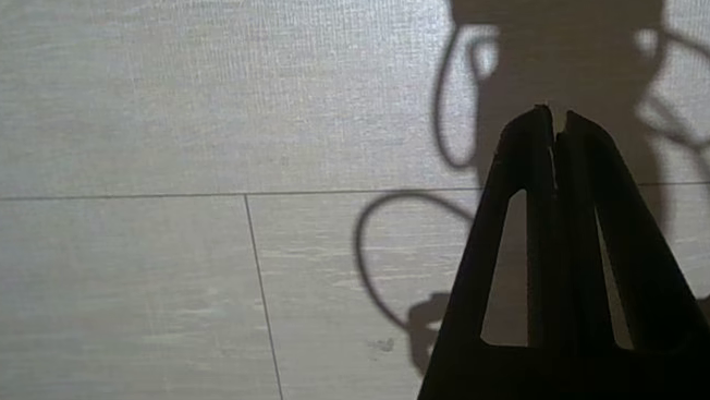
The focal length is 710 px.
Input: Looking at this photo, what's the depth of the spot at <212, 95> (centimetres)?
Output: 48.4 centimetres
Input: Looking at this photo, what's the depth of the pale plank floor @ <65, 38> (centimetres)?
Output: 48.8 centimetres
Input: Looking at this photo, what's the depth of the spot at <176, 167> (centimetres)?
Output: 51.1 centimetres
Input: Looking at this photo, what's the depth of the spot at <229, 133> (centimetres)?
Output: 49.3 centimetres
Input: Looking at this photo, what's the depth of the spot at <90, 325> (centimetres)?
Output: 58.1 centimetres
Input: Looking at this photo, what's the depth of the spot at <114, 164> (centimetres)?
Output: 51.9 centimetres
